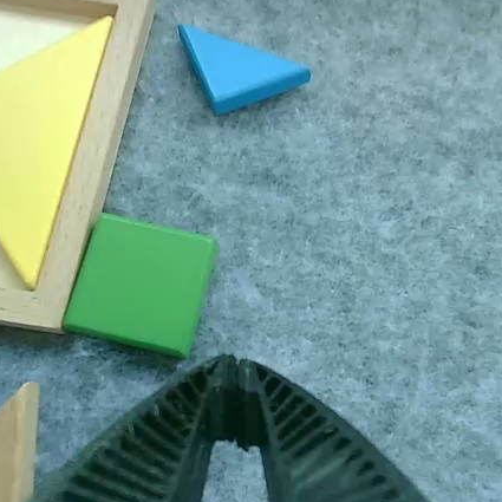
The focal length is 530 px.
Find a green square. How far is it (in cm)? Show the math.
Location: (142, 281)
Endpoints: (80, 269), (204, 299)
Apparent size = sqrt((204 - 80)^2 + (299 - 269)^2) = 128 px
True size ≈ 3.6 cm
Distance = focal length * true size / apparent size = 530 * 3.6 / 128 = 14.9 cm
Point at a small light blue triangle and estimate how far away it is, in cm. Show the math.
Location: (241, 69)
Endpoints: (223, 113), (246, 46)
Apparent size = sqrt((246 - 223)^2 + (113 - 46)^2) = 71 px
True size ≈ 2.4 cm
Distance = focal length * true size / apparent size = 530 * 2.4 / 71 = 17.9 cm
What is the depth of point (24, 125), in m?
0.164
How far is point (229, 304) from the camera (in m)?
0.160
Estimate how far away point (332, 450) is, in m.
0.092
